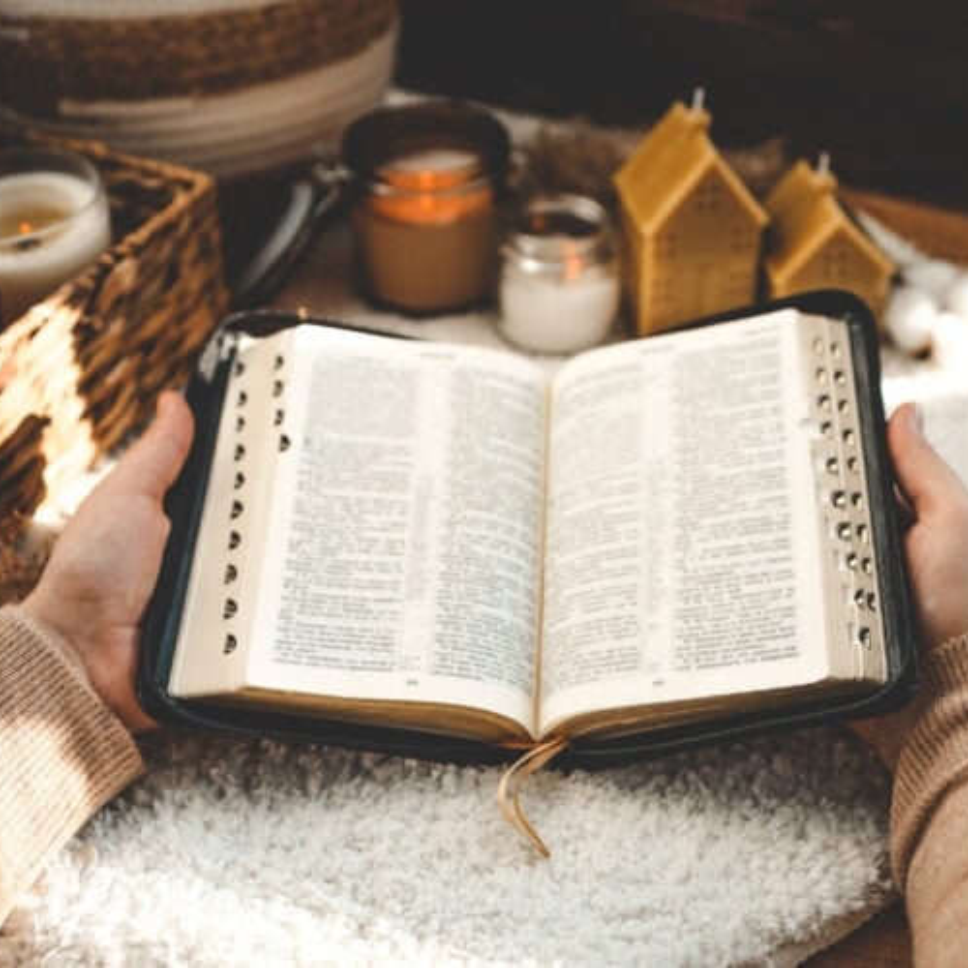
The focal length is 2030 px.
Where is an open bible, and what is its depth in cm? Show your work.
Pixel: (535, 537)
Edge pixels: (169, 554), (895, 519)
Span in pixels = √((895 − 169)² + (554 − 519)²) = 727 px
Real span ≈ 27.3 cm
Distance = focal length × real span / span in pixels = 2030 × 27.3 / 727 = 76.2 cm
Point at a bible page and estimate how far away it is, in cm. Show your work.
Pixel: (682, 523)
Edge pixels: (651, 705), (713, 326)
Span in pixels = √((713 − 651)² + (705 − 326)²) = 384 px
Real span ≈ 14.5 cm
Distance = focal length × real span / span in pixels = 2030 × 14.5 / 384 = 76.7 cm
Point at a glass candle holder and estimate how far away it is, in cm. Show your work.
Pixel: (426, 202)
Edge pixels: (424, 101), (428, 312)
Span in pixels = √((428 − 424)² + (312 − 101)²) = 211 px
Real span ≈ 10.1 cm
Distance = focal length × real span / span in pixels = 2030 × 10.1 / 211 = 97.2 cm
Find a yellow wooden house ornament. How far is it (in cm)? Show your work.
Pixel: (686, 225)
Edge pixels: (678, 103), (692, 318)
Span in pixels = √((692 − 678)² + (318 − 103)²) = 215 px
Real span ≈ 10.1 cm
Distance = focal length × real span / span in pixels = 2030 × 10.1 / 215 = 95.4 cm
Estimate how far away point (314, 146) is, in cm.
101.6
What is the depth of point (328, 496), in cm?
77.2
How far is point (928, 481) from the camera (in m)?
0.775
